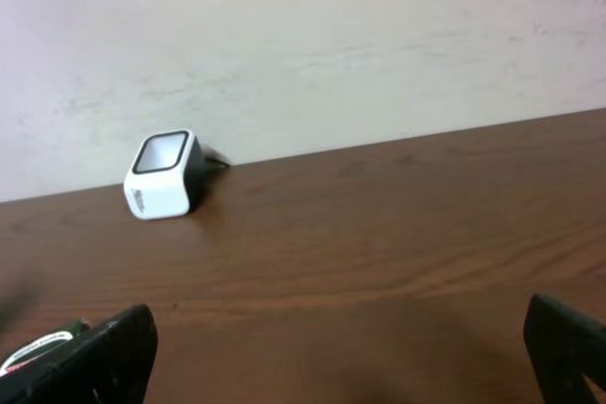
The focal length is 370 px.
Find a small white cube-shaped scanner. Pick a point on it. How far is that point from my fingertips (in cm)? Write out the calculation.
Where the fingertips would meet: at (331, 334), depth ≈ 9.5 cm
Small white cube-shaped scanner: at (164, 183), depth ≈ 47.5 cm
Ahead = object depth − fingertip depth = 47.5 − 9.5 = 38.0 cm
Right of the fingertips ≈ -22.0 cm
Down from the fingertips ≈ -5.7 cm
Total distance = √(ahead² + right² + down²) = √(38.0² + (-22.0)² + (-5.7)²) = 44.3 cm
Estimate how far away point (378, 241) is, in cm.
38.4
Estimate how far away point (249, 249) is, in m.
0.410
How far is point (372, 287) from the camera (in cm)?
32.8
